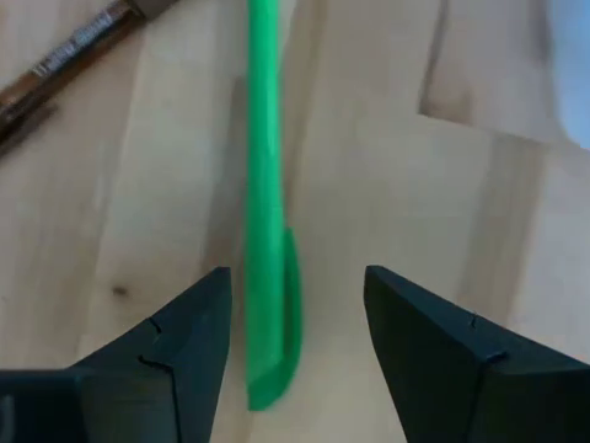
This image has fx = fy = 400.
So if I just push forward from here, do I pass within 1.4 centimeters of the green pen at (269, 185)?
Nope.
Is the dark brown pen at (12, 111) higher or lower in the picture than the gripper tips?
Higher.
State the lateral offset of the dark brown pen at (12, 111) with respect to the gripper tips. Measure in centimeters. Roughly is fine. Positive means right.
-9
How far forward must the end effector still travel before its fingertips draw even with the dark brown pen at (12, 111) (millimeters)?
26
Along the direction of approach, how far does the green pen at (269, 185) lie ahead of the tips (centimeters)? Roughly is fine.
2
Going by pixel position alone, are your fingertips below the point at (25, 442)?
Nope.
